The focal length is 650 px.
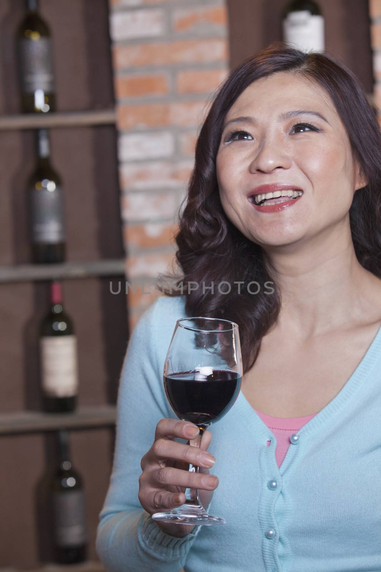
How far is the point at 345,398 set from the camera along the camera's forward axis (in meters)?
1.11

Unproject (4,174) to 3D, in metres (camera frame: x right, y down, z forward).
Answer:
(-0.63, -0.38, 2.21)

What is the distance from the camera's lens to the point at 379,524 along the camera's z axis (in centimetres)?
104

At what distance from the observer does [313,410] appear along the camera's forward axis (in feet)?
3.72

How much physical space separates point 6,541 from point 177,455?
1698 mm

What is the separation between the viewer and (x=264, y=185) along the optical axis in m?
1.12

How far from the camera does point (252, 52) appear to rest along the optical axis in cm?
221

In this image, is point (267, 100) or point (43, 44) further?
point (43, 44)

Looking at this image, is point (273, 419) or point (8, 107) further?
point (8, 107)

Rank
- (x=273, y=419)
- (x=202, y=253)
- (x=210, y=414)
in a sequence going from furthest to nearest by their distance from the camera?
(x=202, y=253) → (x=273, y=419) → (x=210, y=414)

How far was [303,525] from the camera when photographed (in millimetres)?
1050

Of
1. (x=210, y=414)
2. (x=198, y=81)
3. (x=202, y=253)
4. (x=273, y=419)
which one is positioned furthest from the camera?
(x=198, y=81)

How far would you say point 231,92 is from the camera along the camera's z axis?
4.13 ft

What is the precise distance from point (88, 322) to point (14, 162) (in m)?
0.60

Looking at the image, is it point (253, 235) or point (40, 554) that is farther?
point (40, 554)

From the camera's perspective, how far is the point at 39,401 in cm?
224

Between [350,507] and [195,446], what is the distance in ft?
1.17

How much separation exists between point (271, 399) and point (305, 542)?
0.24 meters

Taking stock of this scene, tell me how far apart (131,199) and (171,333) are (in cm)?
89

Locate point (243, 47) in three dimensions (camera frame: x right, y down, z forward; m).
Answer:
(0.18, -0.81, 2.21)

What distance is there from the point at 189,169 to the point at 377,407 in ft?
3.81

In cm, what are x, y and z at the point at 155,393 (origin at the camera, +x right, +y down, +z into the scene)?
(-7, 21, 125)

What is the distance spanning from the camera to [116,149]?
2221 millimetres
